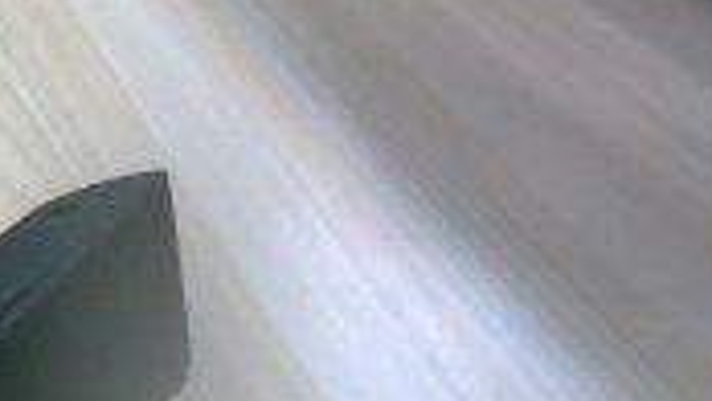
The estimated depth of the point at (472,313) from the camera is 7 inches.
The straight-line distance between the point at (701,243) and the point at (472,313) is 2 inches.
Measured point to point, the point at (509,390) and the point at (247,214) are 3 inches apart.
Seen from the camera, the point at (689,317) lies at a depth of 6 inches.
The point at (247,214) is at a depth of 8 inches.
